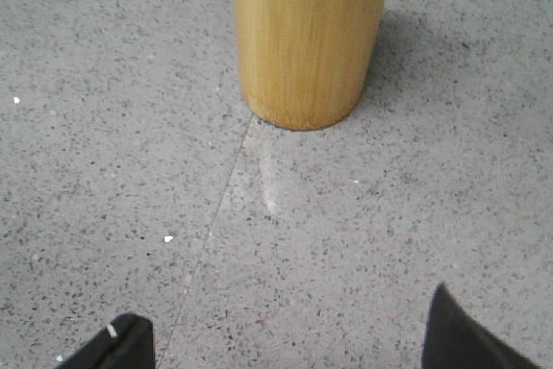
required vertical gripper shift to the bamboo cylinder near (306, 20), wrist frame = 6.7 cm up
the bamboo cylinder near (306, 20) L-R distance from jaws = 1.0 cm to the right
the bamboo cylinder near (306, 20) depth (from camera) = 24.2 cm
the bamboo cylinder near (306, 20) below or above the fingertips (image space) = above
